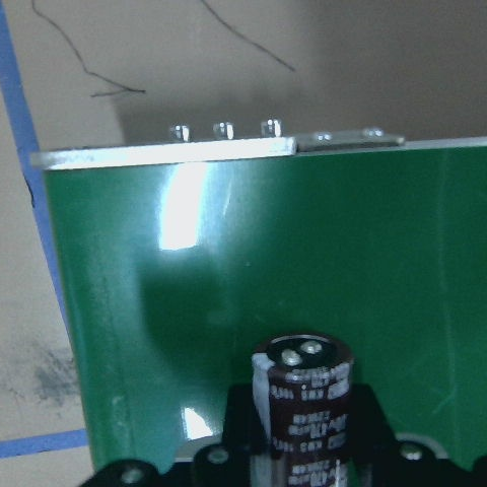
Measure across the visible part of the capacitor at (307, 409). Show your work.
True span ~ 2.8 cm
Edge pixels: (256, 409), (349, 409)
Span in the image = 349 - 256 = 93 px
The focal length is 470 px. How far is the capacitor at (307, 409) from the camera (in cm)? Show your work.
Distance from the camera = focal length * true span / span in the image = 470 * 2.8 / 93 = 14.2 cm
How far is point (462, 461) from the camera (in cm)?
16.8
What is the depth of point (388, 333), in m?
0.16
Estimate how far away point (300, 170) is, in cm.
14.3
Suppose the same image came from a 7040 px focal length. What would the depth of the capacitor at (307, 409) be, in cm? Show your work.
Distance from the camera = focal length * true span / span in the image = 7040 * 2.8 / 93 = 212.0 cm
